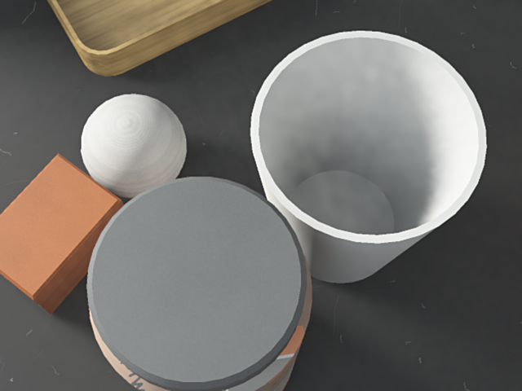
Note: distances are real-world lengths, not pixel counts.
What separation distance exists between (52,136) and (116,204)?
0.248ft

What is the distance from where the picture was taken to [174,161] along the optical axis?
0.363 m

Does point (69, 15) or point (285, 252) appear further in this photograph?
point (69, 15)

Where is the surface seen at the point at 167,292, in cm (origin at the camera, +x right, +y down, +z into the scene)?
(-3.0, 3.1, 23.8)

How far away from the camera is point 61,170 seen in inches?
14.23

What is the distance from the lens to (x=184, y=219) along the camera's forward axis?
247 millimetres

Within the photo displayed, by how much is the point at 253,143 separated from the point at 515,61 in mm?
213

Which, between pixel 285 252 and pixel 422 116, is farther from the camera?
pixel 422 116

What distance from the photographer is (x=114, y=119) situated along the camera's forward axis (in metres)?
0.352

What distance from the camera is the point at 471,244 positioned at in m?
0.385

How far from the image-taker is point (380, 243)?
0.888 feet

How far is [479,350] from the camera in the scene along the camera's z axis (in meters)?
0.365

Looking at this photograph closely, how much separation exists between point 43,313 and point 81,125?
0.105 metres

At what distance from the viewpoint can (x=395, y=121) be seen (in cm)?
34.3

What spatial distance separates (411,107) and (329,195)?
0.079 metres

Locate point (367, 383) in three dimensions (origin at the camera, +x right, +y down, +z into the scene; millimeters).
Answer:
(51, 91, 359)
